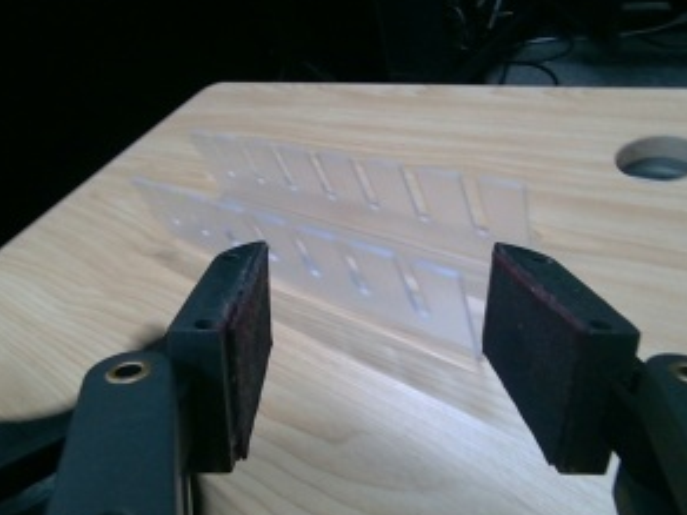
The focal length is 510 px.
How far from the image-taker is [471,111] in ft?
1.43

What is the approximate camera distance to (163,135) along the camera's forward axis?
606 millimetres

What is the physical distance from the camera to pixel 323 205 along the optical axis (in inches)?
15.33

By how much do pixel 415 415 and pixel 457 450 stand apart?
0.03 meters

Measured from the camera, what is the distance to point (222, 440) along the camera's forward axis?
7.6 cm

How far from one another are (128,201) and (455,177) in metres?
0.37

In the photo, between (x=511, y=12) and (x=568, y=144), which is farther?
(x=511, y=12)

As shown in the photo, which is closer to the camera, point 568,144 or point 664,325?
point 664,325

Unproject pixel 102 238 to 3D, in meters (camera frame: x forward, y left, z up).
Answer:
(0.474, 0.228, 0.018)

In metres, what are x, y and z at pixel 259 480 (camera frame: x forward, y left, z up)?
(0.251, 0.042, -0.112)

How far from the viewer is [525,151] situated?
1.234 feet

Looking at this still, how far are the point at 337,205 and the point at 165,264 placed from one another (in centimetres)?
15.1

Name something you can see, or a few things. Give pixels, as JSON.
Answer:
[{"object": "clear rack", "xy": [358, 236]}]

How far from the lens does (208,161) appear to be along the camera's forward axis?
461 millimetres

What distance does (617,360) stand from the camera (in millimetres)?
73

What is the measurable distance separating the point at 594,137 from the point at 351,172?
0.17 m

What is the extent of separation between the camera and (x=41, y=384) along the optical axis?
35.4 cm

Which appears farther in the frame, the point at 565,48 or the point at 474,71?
the point at 565,48
